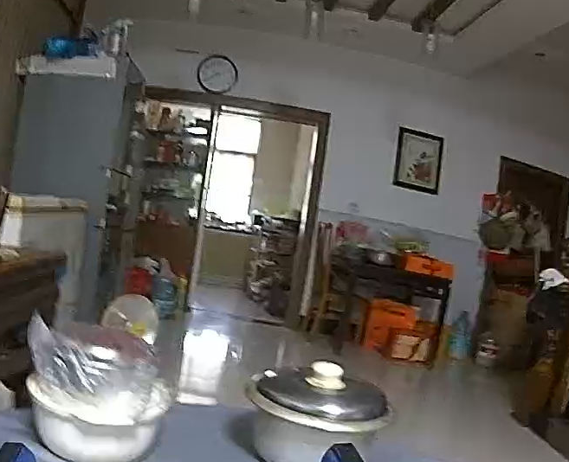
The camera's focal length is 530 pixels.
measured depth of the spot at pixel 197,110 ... 194.6 inches
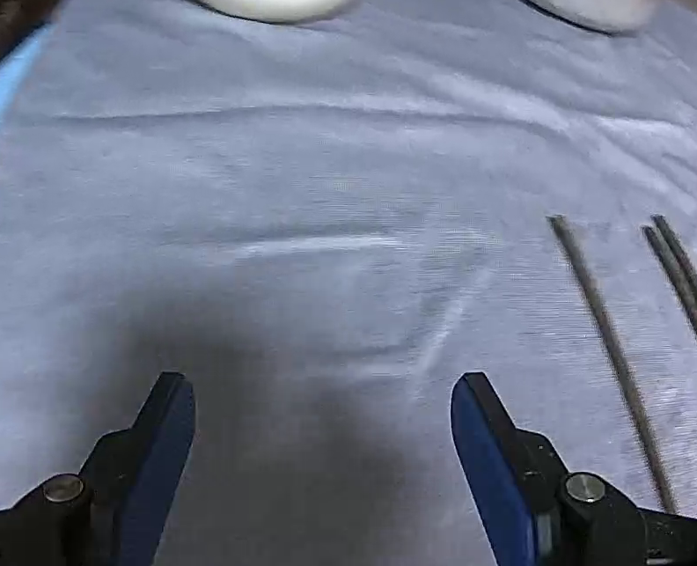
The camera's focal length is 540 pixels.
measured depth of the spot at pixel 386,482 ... 8.2 inches
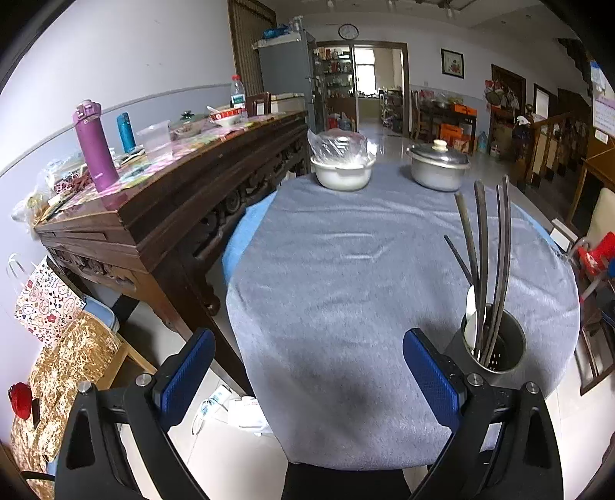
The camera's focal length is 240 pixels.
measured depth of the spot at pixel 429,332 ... 11.3 inches
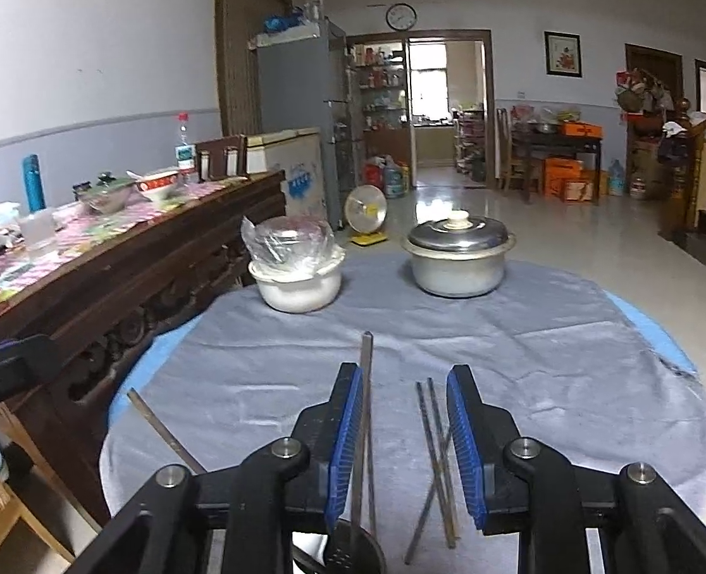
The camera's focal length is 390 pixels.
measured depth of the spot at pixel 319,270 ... 26.3 inches
